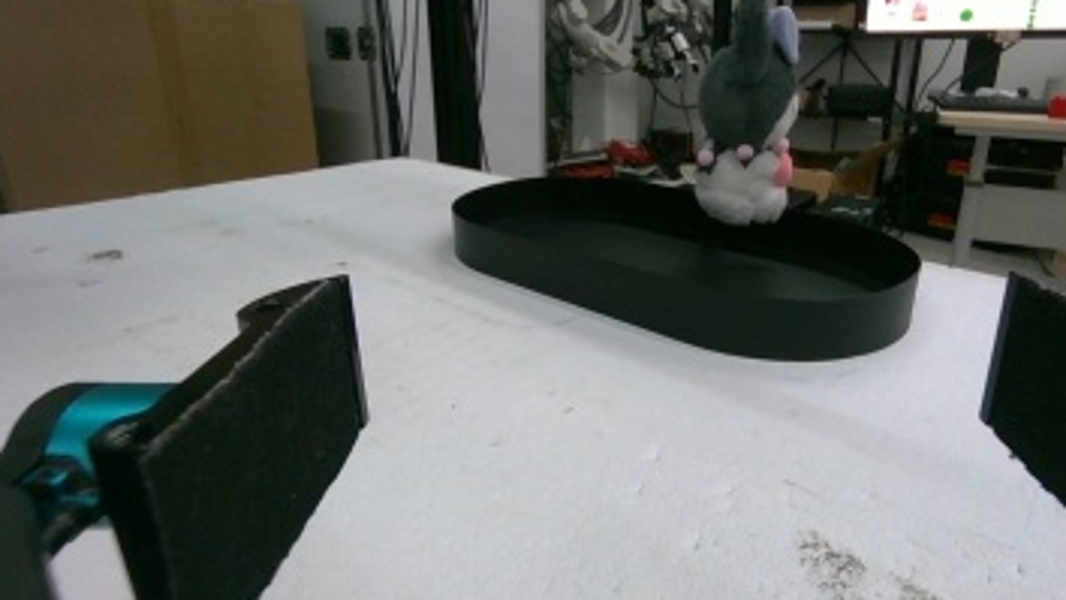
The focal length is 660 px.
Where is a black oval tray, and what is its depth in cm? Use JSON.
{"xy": [688, 293], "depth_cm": 29.8}
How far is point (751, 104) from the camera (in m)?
0.35
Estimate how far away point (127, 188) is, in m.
1.70
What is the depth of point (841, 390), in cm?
26.4
